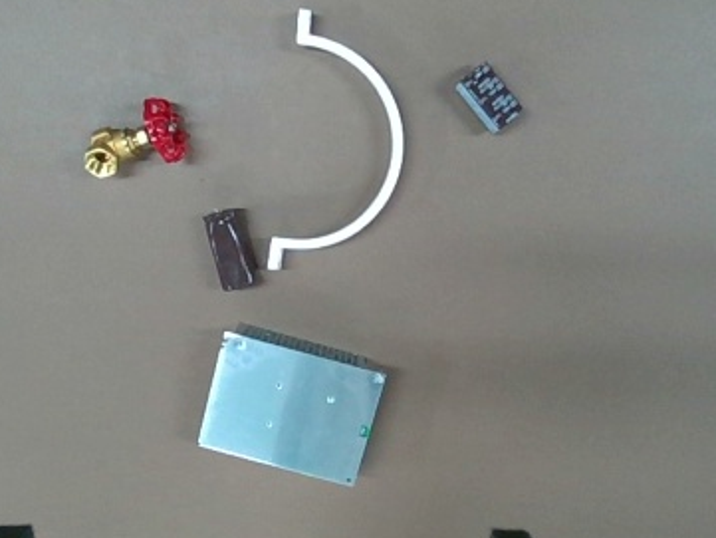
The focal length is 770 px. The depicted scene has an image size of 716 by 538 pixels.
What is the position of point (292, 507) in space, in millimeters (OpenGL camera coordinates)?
(-57, -205, -655)

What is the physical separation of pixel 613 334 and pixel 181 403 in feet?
1.183

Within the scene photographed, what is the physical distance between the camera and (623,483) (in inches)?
25.73

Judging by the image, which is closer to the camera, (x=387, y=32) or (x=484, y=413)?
(x=387, y=32)

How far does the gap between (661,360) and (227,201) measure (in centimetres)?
37.4

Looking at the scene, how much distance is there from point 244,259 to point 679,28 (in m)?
0.373

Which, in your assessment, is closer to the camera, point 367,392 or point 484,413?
point 367,392

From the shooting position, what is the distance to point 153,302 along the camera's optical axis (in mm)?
626

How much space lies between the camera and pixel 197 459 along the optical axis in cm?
64.8

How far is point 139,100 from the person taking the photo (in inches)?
23.61

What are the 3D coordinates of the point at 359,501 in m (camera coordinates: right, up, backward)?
(0.001, -0.198, -0.655)

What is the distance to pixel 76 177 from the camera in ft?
1.998

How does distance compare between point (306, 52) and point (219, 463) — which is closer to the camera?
point (306, 52)

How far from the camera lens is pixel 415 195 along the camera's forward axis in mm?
614

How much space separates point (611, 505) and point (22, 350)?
514 millimetres

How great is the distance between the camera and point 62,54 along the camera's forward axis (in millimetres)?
593

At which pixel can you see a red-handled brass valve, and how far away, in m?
(139, 141), 0.578 m

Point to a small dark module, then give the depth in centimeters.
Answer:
(490, 98), 57.7 centimeters

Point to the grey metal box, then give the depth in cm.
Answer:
(292, 403), 60.1 cm

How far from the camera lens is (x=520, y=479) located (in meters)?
0.652
